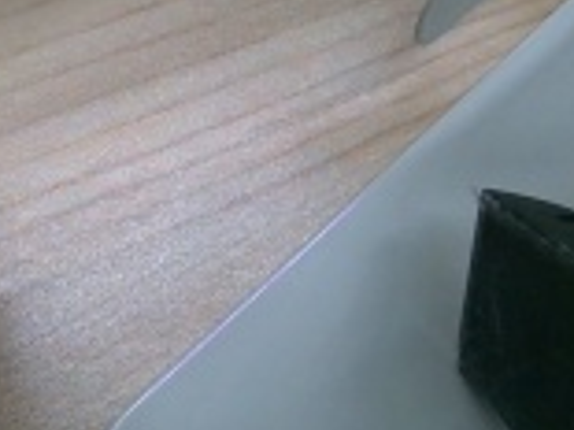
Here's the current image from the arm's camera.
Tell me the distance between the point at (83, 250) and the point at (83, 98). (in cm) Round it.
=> 3
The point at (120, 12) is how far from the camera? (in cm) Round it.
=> 13
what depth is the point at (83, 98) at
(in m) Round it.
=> 0.12
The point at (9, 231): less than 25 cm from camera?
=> yes
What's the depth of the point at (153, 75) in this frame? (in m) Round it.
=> 0.13
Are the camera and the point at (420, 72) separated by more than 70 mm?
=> yes
